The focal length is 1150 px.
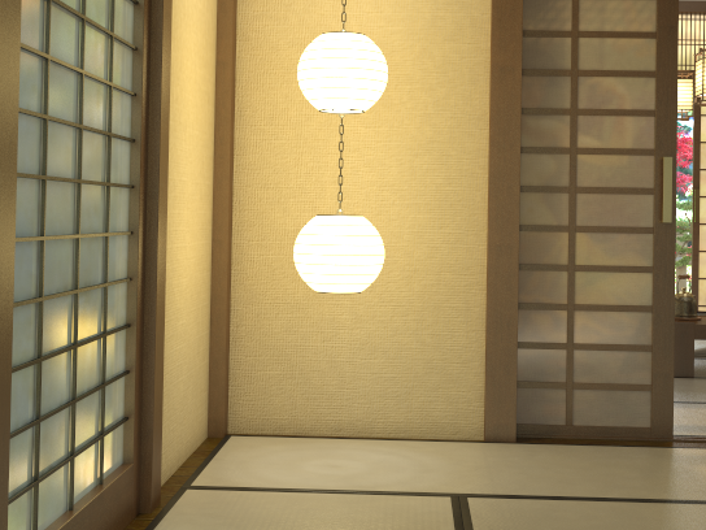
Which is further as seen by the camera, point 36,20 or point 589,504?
point 589,504

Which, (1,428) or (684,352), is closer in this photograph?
(1,428)

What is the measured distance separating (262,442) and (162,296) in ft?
4.30

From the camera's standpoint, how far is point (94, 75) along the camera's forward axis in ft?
10.6

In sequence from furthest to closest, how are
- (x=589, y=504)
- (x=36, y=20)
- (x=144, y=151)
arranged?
(x=589, y=504) → (x=144, y=151) → (x=36, y=20)

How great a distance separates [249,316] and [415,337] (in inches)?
29.9

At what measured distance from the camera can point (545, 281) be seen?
209 inches

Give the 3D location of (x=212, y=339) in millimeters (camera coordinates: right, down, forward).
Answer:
(-628, 331, 5182)

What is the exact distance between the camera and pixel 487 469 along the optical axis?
460cm

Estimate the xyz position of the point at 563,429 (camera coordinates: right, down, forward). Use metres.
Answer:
(0.97, 0.75, 5.34)

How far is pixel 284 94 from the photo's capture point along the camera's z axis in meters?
5.22

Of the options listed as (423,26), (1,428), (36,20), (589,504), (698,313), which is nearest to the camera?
(1,428)

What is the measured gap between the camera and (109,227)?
11.5ft

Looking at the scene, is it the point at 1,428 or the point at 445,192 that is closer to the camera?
the point at 1,428

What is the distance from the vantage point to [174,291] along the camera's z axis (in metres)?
4.39

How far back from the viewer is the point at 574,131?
17.3 feet

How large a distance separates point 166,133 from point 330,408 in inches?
71.2

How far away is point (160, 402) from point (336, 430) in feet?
4.76

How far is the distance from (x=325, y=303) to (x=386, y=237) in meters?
0.41

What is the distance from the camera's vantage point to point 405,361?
524 cm

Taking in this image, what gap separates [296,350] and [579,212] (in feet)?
4.74

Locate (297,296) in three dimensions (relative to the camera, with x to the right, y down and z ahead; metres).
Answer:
(-0.25, 0.14, 5.25)

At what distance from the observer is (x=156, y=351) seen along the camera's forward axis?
3887mm
